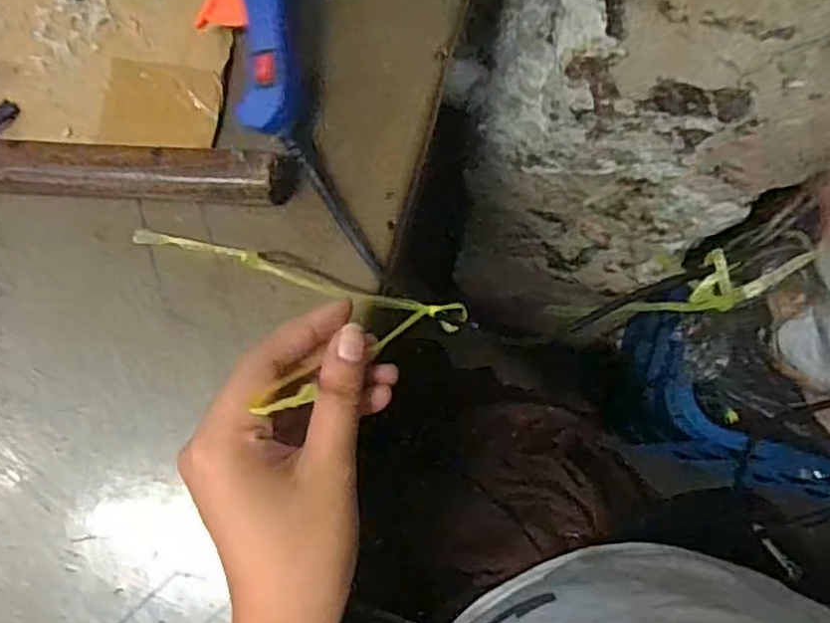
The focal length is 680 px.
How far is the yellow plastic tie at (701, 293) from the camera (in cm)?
34.1
